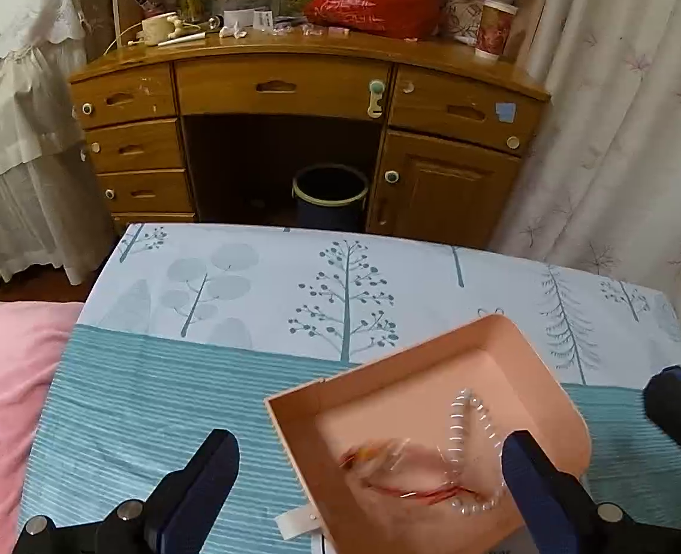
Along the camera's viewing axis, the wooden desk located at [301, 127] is 118.6 centimetres out.
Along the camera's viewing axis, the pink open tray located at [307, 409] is 21.6 centimetres out.
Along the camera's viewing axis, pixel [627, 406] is 24.4 centimetres out.
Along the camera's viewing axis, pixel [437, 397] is 24.5 centimetres out.
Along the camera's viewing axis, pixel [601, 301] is 32.6 centimetres out.
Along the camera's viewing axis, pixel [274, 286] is 30.6 centimetres out.
